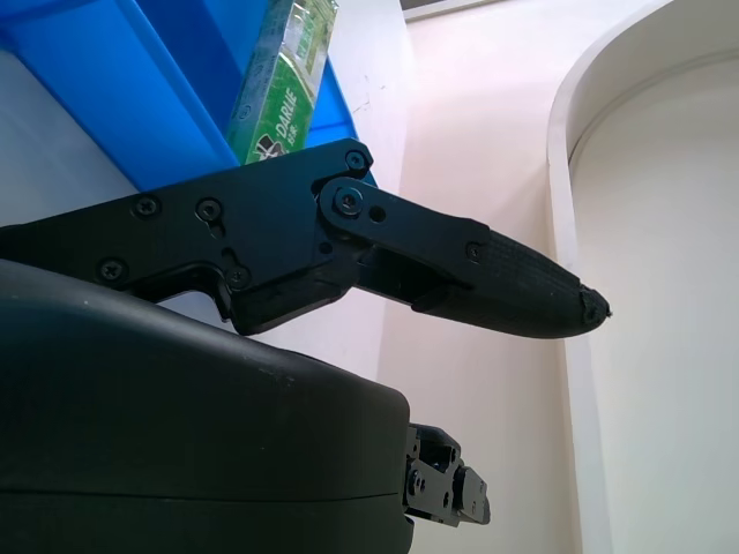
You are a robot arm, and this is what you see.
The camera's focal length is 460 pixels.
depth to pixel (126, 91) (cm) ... 19
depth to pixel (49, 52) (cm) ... 19
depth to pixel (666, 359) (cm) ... 70
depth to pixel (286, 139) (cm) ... 25
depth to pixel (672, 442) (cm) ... 66
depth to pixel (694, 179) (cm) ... 78
